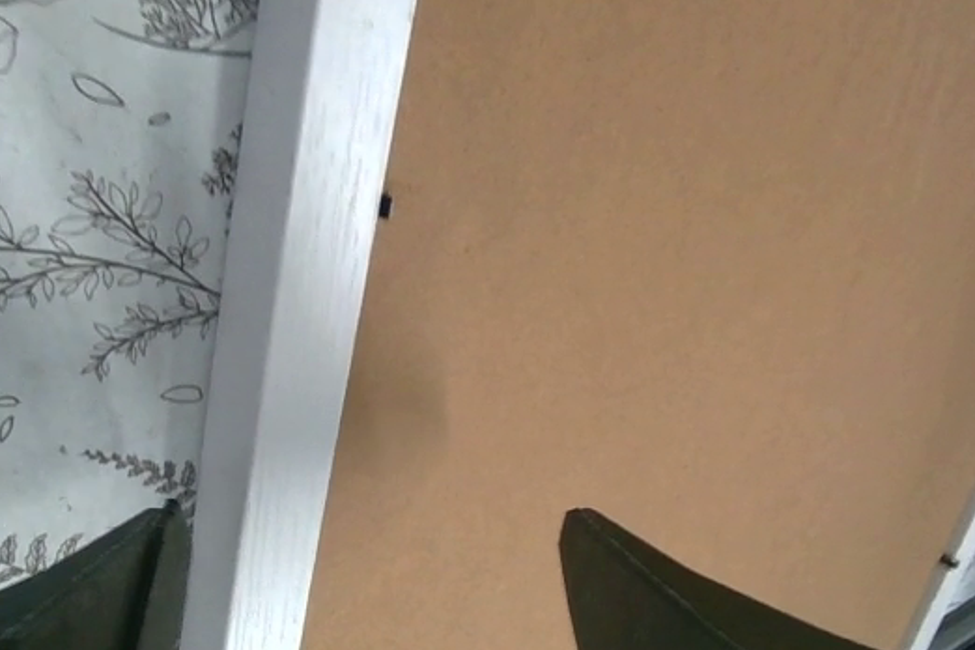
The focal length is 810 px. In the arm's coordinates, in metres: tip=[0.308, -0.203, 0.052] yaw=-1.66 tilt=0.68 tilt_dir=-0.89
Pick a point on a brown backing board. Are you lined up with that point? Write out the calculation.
Brown backing board: pixel (757, 165)
Where the gripper would land, going straight down: (333, 480)
Offset right in the image ≈ 0.115 m
Offset up in the image ≈ 0.054 m
Image right, in the arm's axes = (cos(yaw), sin(yaw)) = (cos(-1.66), sin(-1.66)) = (-0.089, -0.996)
Image up, in the arm's axes = (-sin(yaw), cos(yaw)) = (0.996, -0.089)
Move = offset right × image right + offset up × image up = 0.115 × (-0.089, -0.996) + 0.054 × (0.996, -0.089) = (0.044, -0.119) m
Target = tip + move = (0.308, -0.203) + (0.044, -0.119) = (0.352, -0.322) m
Length of the move = √(0.044² + (-0.119)²) = 0.127 m
Lined up (within 0.02 m)? 0.127 ≥ 0.02, so no
